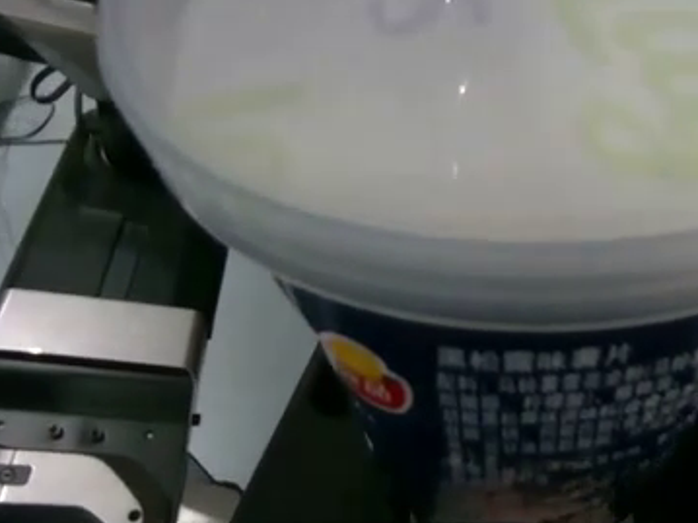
How far does pixel (18, 329) lie from the point of view of this shot? Give it in millimeters. Roughly is fine. 458 mm
Camera-to-pixel (74, 156) range? Give it in millimeters. Roughly is fine. 540 mm
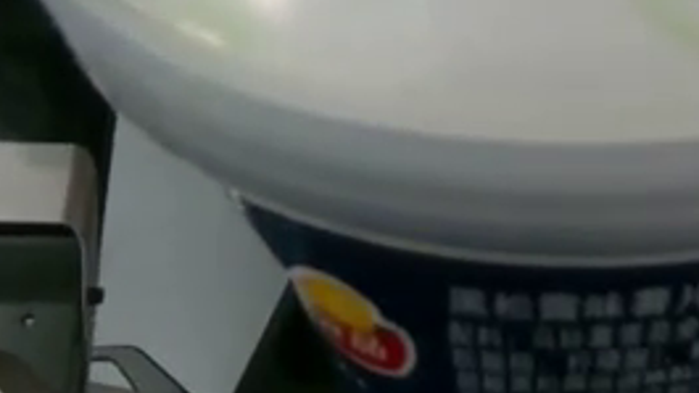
How far does pixel (180, 341) lie from the point of view of this shot? Give it in millimeters. Roughly is fine. 1209 mm
Camera-to-pixel (199, 320) range? Give it in millimeters. Roughly is fine. 1220 mm
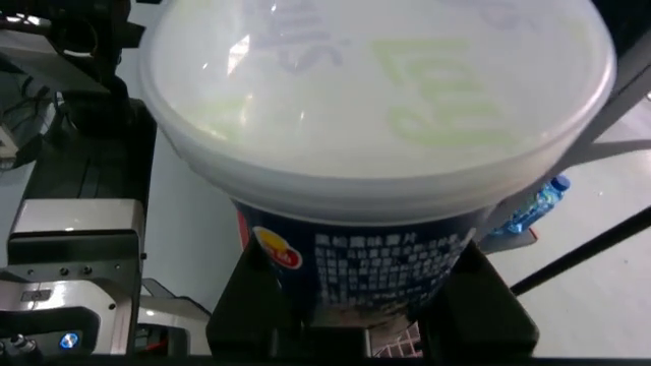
How far does pixel (74, 215) lie from the point of view of this shot? Give it in millimeters. Roughly is fine. 426 mm
Camera-to-pixel (36, 203) range? Give it in millimeters. Roughly is fine. 420 mm
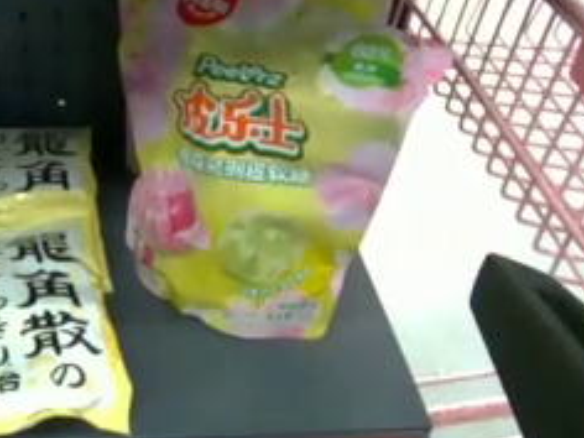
How far does pixel (300, 97) lie from the point of view of this shot? Give it in millimeters. Roughly is fine. 422 mm
Camera-to-pixel (290, 186) range? Give it in millimeters. Roughly is fine. 444 mm
